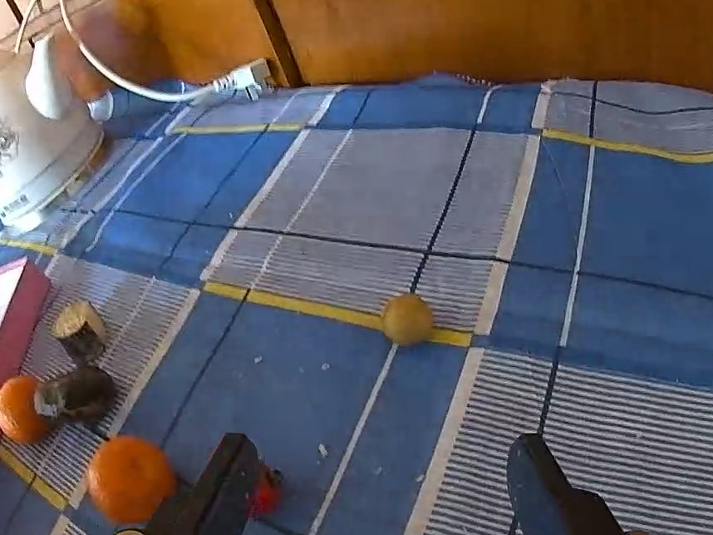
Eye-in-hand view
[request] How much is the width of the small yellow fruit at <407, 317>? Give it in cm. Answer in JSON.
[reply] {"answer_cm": 2.5}
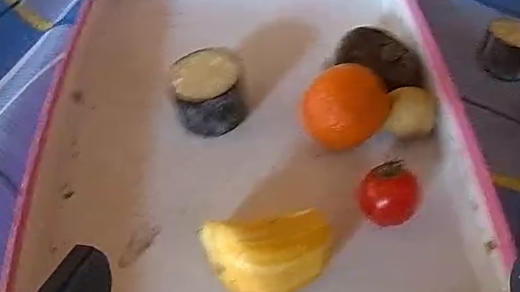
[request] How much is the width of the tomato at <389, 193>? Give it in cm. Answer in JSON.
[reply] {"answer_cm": 2.6}
